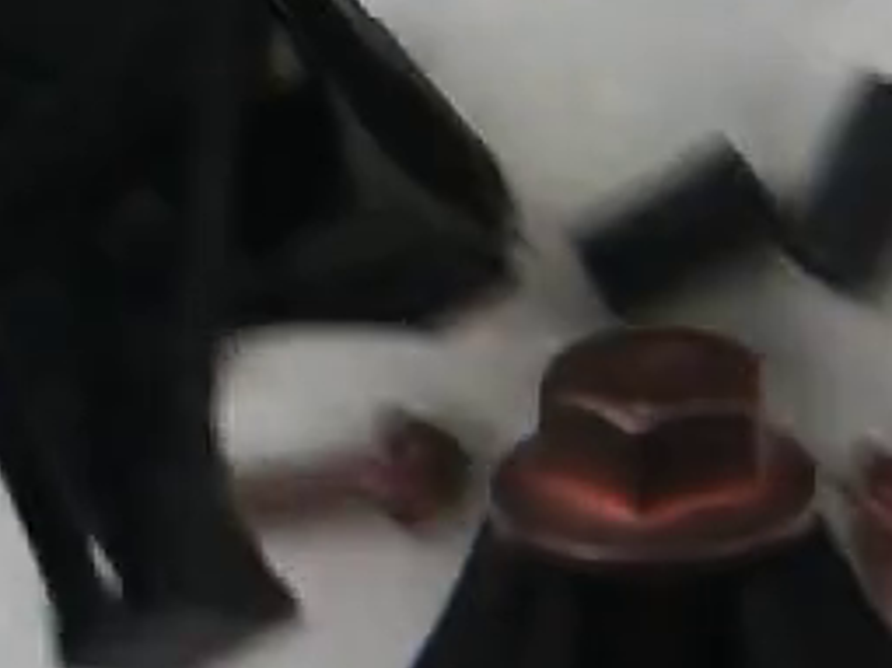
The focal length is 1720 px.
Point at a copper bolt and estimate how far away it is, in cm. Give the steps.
Location: (404, 473)
Opposite edges: (250, 470), (470, 470)
Span in the image = 470 - 250 = 220 px
True span ≈ 3.1 cm
Distance from the camera = focal length * true span / span in the image = 1720 * 3.1 / 220 = 24.2 cm
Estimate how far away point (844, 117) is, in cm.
24.2
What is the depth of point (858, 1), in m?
0.246
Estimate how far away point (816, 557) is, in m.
0.103
